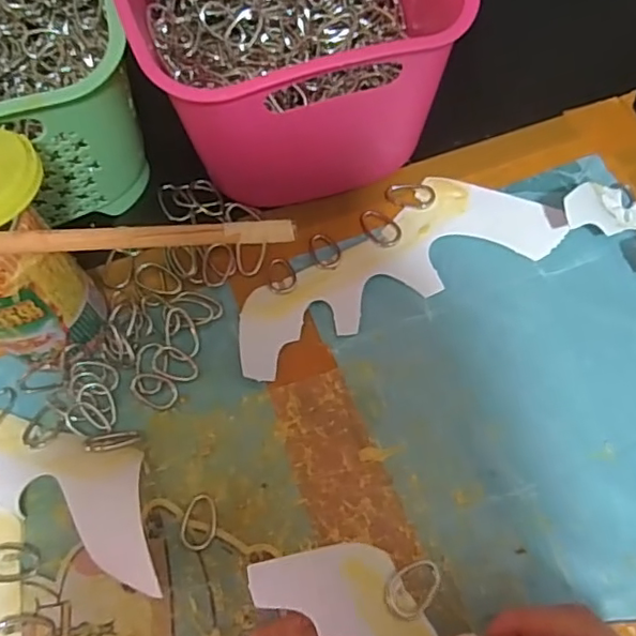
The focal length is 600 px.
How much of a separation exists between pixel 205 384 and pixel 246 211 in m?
0.125

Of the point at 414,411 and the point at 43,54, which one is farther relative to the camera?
the point at 43,54

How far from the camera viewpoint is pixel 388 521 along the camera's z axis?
327 mm

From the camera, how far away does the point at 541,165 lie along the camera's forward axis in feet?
1.388

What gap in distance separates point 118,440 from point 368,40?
0.320m

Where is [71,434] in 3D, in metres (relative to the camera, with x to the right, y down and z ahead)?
(-0.142, 0.067, 0.348)

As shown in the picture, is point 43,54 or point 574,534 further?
point 43,54

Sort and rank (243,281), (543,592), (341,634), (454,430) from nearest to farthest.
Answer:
(341,634)
(543,592)
(454,430)
(243,281)

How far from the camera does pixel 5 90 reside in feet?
1.360

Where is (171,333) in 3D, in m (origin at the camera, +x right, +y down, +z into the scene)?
(-0.092, 0.010, 0.378)

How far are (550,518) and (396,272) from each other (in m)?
0.170

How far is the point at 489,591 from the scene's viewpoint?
0.312 meters

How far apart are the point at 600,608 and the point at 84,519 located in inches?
10.54

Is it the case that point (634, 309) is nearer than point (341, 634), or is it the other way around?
point (341, 634)

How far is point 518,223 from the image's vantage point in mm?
399

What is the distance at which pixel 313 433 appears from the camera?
13.76 inches

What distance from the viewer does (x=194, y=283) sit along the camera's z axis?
15.52 inches

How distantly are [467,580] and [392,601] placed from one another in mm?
75

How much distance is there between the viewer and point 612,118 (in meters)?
0.439

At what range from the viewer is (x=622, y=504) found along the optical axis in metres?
0.329

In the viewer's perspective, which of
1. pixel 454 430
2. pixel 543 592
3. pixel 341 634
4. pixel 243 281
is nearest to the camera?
pixel 341 634

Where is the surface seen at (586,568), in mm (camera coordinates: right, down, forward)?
(140, 131, 315)

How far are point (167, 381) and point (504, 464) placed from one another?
0.663 feet
